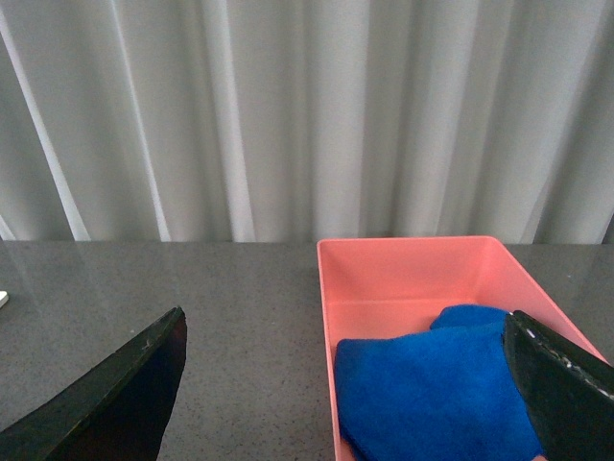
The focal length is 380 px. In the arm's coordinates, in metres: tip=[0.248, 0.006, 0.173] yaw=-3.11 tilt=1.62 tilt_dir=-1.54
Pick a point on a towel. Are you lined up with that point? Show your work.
Towel: at (432, 394)
Where the gripper would land, going straight down: below the picture
Offset right in the picture: about 0.102 m
Offset up in the picture: about 0.171 m
Picture right, in the arm's axes = (cos(yaw), sin(yaw)) = (cos(-3.11), sin(-3.11)) = (-1.000, -0.032)
Picture up, in the arm's axes = (-sin(yaw), cos(yaw)) = (0.032, -1.000)
Move = offset right * picture right + offset up * picture up = 0.102 * (-1.000, -0.032) + 0.171 * (0.032, -1.000) = (-0.097, -0.174) m
Target = tip + move = (0.248, 0.006) + (-0.097, -0.174) = (0.151, -0.168) m
Distance to move = sqrt((-0.097)^2 + (-0.174)^2) = 0.199 m
Lined up (within 0.02 m)? 0.199 >= 0.02, so no
